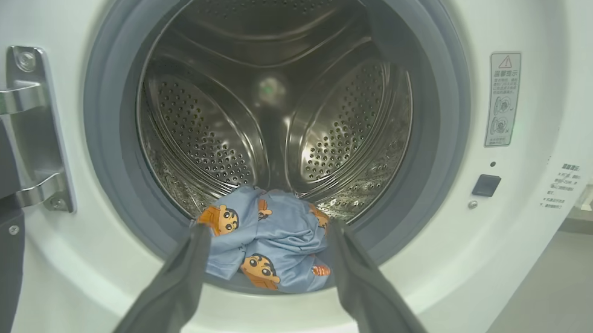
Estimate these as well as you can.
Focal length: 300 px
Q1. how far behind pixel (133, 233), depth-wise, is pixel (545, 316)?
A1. 53.7 cm

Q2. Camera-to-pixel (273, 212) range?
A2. 33.4 cm

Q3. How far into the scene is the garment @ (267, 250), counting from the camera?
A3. 29.5 cm

